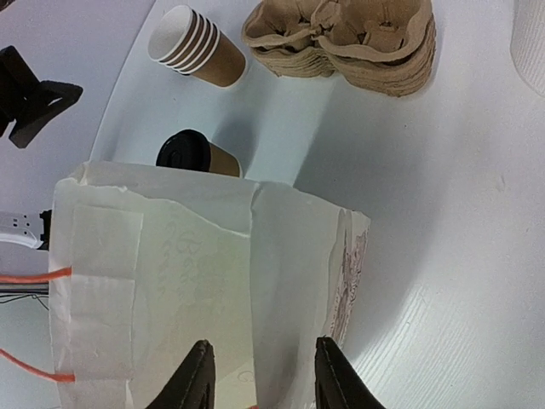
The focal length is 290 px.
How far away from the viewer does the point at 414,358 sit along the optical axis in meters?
0.261

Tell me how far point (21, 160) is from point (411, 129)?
0.831m

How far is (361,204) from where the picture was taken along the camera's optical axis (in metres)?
0.317

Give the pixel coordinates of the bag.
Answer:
(204, 280)

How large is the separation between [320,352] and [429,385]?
27.1 centimetres

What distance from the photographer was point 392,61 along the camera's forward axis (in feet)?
0.703

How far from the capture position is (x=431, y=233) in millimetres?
272

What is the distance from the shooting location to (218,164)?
0.349m

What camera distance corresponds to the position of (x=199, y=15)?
32.2 centimetres

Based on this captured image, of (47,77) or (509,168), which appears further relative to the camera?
(47,77)

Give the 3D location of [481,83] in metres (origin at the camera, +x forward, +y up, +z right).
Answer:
(0.248, 0.136, 0.242)

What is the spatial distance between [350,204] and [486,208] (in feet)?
0.504

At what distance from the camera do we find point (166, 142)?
353 millimetres

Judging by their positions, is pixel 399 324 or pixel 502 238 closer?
pixel 502 238

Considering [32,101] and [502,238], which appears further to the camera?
[502,238]

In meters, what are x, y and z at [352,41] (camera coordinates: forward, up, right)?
(0.266, 0.172, 0.090)

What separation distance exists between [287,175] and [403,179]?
0.476 feet

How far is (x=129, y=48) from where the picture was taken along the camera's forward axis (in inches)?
26.50
